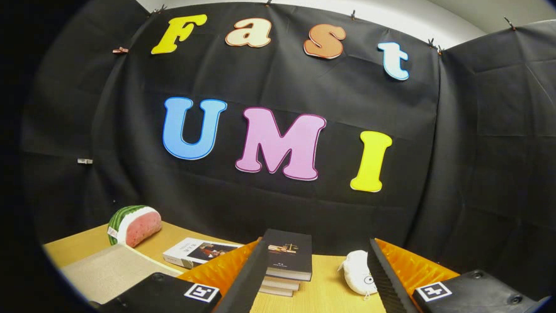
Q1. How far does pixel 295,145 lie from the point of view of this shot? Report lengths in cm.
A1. 88.9 centimeters from the camera.

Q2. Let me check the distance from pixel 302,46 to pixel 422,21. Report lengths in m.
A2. 0.983 meters or so.

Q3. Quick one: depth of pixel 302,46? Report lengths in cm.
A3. Depth: 89.5 centimeters.

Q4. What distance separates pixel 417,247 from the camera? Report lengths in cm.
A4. About 82.4 centimeters.

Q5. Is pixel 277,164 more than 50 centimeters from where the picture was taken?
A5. Yes.

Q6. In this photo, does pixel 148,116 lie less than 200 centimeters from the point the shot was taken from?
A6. Yes.

